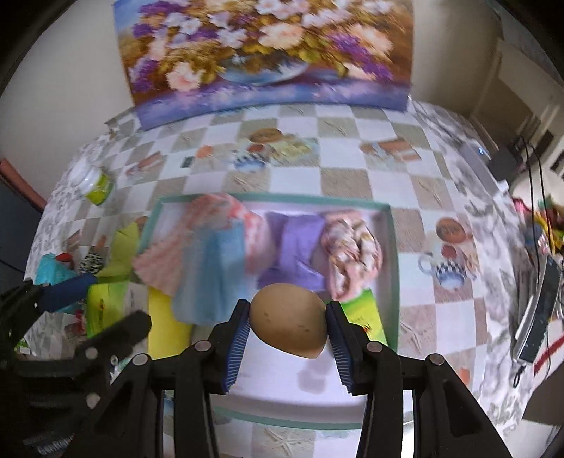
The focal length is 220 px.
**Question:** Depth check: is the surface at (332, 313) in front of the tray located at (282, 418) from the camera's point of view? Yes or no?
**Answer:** yes

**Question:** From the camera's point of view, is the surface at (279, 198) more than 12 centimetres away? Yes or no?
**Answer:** yes

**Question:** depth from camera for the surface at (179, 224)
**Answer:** approximately 25.1 centimetres

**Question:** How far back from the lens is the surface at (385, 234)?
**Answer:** approximately 22.6 centimetres

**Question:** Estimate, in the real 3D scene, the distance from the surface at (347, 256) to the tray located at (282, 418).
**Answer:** approximately 17.6 centimetres

